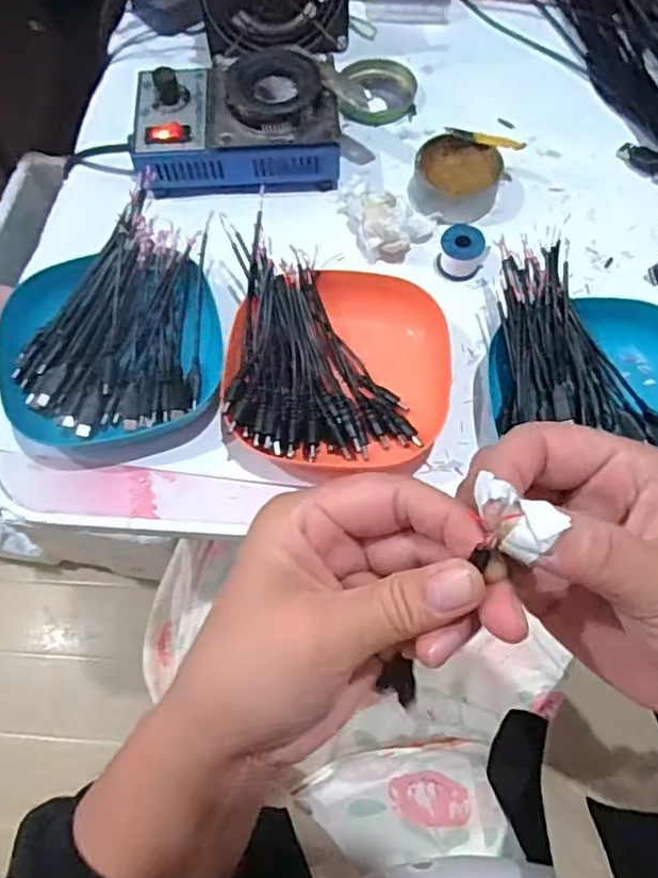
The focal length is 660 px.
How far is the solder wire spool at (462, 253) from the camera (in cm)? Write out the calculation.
Edge pixels: (462, 224), (462, 281)
True size ≈ 4.0 cm
Apparent size = 281 - 224 = 57 px
Distance from the camera = focal length · true size / apparent size = 660 · 4.0 / 57 = 46.3 cm
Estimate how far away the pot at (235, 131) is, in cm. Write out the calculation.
Edge pixels: (132, 127), (341, 129)
True size ≈ 15.7 cm
Apparent size = √((341 - 132)² + (129 - 127)²) = 209 px
Distance from the camera = focal length · true size / apparent size = 660 · 15.7 / 209 = 49.6 cm
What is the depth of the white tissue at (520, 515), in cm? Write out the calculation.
Edge pixels: (474, 480), (569, 528)
True size ≈ 3.2 cm
Apparent size = √((569 - 474)² + (528 - 480)²) = 106 px
Distance from the camera = focal length · true size / apparent size = 660 · 3.2 / 106 = 19.9 cm
